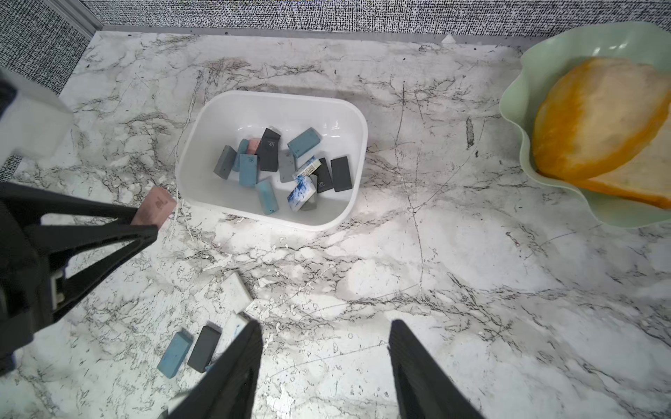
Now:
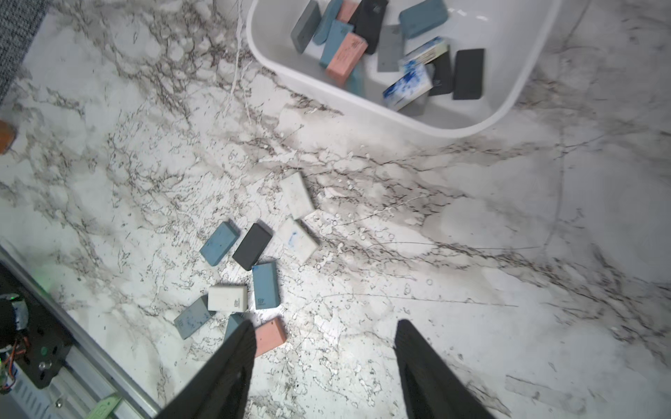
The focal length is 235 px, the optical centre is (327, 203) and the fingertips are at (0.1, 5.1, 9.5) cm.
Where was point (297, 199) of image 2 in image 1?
[236, 295]
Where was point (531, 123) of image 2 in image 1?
[389, 196]
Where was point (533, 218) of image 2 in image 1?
[407, 263]
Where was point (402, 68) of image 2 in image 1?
[295, 180]
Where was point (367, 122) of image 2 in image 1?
[280, 222]
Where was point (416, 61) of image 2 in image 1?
[302, 175]
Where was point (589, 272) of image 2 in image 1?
[453, 294]
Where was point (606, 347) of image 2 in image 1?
[479, 349]
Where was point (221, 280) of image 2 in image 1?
[180, 390]
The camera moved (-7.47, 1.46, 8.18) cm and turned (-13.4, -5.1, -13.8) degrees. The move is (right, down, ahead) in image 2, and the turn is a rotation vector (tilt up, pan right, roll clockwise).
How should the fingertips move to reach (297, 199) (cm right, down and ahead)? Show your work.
Same point in image 1: (236, 295)
Lens distortion: small
Without the rotation = (236, 295) rotated by (13.4, 5.1, 13.8) degrees = (252, 215)
Disparity in x = 252 - 297 = -45 px
Pixels from centre = 252 - 327 = -75 px
Depth = (focal length × move right - pixels from centre × move ahead) / disparity = (235 × (-7.47) - (-75) × 8.18) / (-45) = (-1755.45 - (-613.5)) / (-45) = -1141.95 / (-45) = 25.4 cm
Right of the camera = (x - centre x) × depth / focal length = (297 - 327) × 25.4 / 235 = -3.2 cm
Down from the camera = (y - centre y) × depth / focal length = (199 - 203) × 25.4 / 235 = -0.4 cm
Offset = (right, down, depth) - fingertips = (-3.2, -0.4, 25.4) - (0.1, 5.1, 9.5) = (-3.3, -5.5, 15.9) cm
Would the fingertips close on that exact spot? no
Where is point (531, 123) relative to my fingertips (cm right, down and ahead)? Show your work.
Same point in image 1: (389, 196)
Lens distortion: small
Without the rotation = (389, 196) rotated by (13.4, 5.1, 13.8) degrees = (421, 158)
Disparity in x = 421 - 531 = -110 px
Pixels from centre = 421 - 327 = 94 px
Depth = (focal length × move right - pixels from centre × move ahead) / disparity = (235 × (-7.47) - 94 × 8.18) / (-110) = (-1755.45 - 768.92) / (-110) = -2524.37 / (-110) = 22.9 cm
Right of the camera ≈ 20.0 cm
Down from the camera ≈ -7.3 cm
Offset = (right, down, depth) - fingertips = (20.0, -7.3, 22.9) - (0.1, 5.1, 9.5) = (19.9, -12.4, 13.4) cm
Would the fingertips close on that exact spot? no
